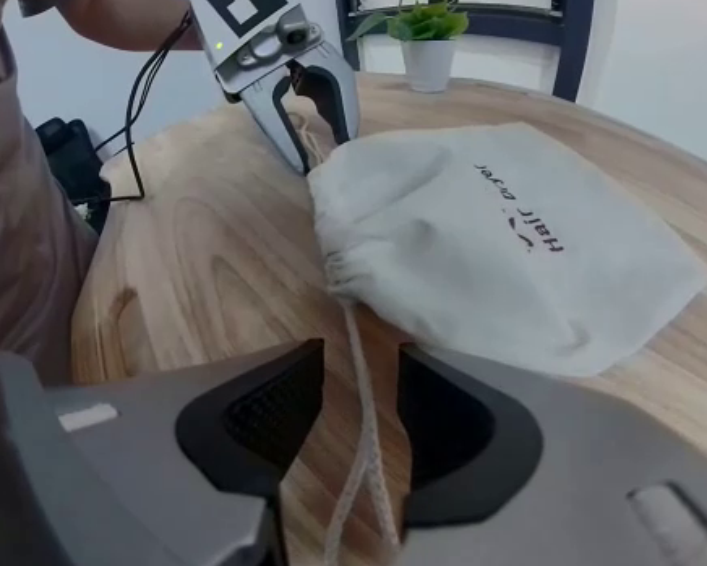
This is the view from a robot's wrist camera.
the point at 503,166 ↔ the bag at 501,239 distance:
9.8 cm
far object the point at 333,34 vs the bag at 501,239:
the point at 333,34
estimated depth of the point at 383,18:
25.6 cm
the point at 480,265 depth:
13.0 cm
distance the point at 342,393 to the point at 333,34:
126.4 cm
